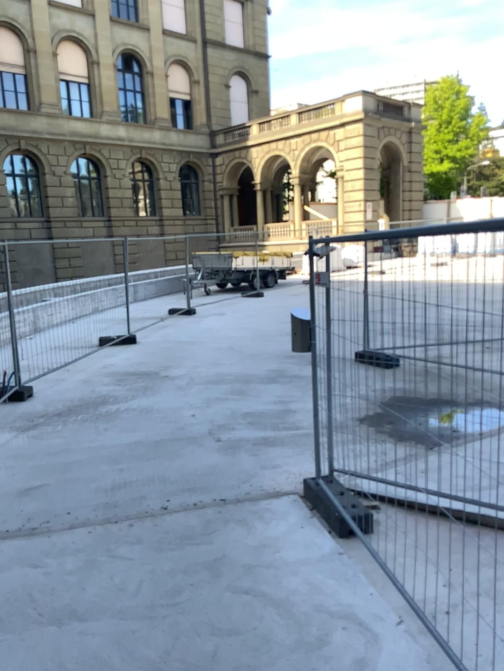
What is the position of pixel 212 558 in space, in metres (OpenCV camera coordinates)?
(-0.23, 1.36, 3.25)

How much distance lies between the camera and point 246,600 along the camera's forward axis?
2777 mm

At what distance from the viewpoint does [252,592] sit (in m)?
2.85

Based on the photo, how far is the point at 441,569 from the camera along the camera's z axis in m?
3.24

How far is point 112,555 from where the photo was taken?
335 cm

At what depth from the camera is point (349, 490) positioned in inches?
169

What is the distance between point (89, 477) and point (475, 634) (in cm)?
325

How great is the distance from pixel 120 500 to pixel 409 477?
2.27 metres

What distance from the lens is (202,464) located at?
197 inches

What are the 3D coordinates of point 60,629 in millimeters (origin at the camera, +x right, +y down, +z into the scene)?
(-906, 1434, 2629)

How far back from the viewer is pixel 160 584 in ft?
9.80

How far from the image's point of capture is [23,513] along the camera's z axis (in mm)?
4062

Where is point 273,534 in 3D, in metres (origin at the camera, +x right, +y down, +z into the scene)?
(0.14, 1.33, 3.54)

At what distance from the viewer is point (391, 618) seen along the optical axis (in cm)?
254
